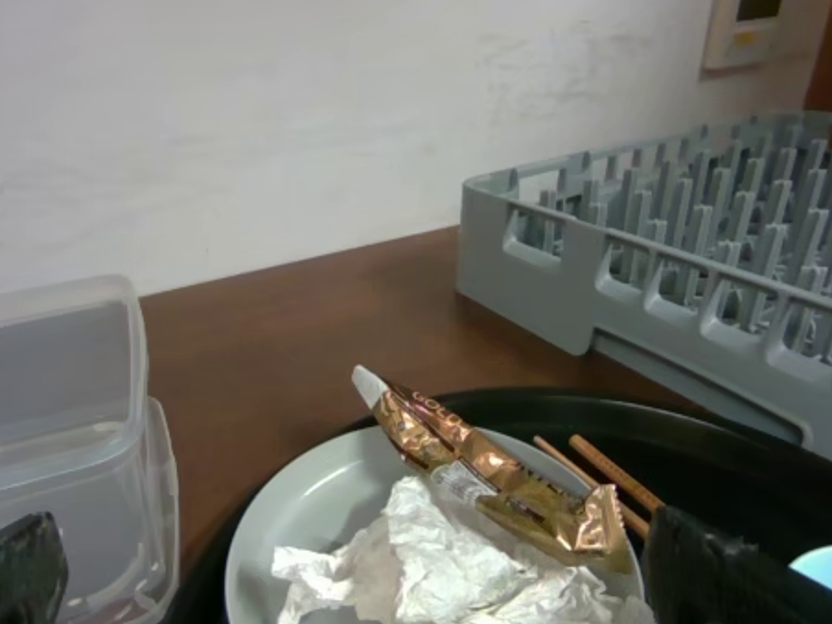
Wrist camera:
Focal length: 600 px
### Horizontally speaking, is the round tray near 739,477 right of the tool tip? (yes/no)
yes

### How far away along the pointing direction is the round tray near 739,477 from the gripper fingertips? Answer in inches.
7.5 inches

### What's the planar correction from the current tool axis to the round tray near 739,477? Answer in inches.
8.4 inches to the right, 5.8 inches down

